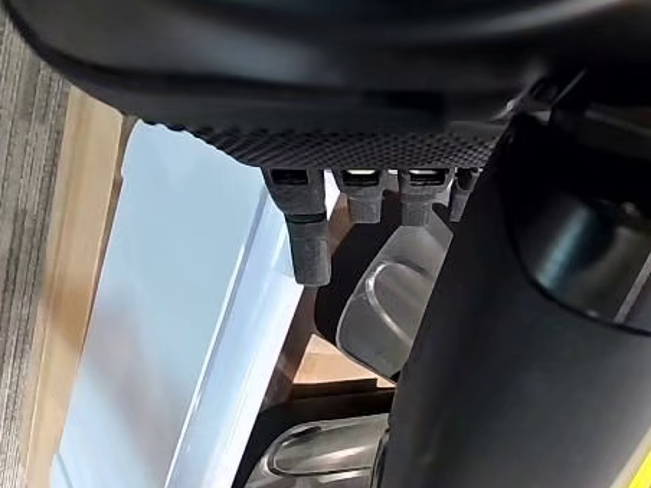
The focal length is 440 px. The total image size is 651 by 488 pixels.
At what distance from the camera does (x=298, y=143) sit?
0.078 meters

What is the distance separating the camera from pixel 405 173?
13.7 centimetres

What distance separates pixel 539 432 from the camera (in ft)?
0.193

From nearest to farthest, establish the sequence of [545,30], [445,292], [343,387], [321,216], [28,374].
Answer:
1. [545,30]
2. [445,292]
3. [321,216]
4. [343,387]
5. [28,374]

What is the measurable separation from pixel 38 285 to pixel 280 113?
72.1cm

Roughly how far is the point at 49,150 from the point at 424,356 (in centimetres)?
66.2

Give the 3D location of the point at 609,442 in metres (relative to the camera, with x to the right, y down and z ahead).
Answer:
(0.040, 0.028, 0.056)

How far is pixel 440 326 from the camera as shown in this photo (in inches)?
2.61

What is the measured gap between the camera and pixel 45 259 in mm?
651

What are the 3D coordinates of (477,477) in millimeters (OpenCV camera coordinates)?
(24, 37, 66)

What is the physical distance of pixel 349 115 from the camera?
64mm

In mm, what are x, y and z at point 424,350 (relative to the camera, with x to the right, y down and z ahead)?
(17, 18, 71)

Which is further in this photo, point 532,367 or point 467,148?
point 467,148

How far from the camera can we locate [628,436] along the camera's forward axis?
0.186ft

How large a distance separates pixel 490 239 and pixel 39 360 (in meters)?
0.732

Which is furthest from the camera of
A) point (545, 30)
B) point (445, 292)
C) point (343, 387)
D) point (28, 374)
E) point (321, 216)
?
point (28, 374)

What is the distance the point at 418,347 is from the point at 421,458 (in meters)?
0.019

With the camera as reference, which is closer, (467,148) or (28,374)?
(467,148)

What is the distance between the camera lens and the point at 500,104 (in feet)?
0.180

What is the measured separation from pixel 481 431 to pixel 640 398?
23 millimetres

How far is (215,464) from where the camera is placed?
0.753 feet

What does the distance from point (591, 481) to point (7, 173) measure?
696 mm

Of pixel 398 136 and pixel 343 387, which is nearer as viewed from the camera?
pixel 398 136
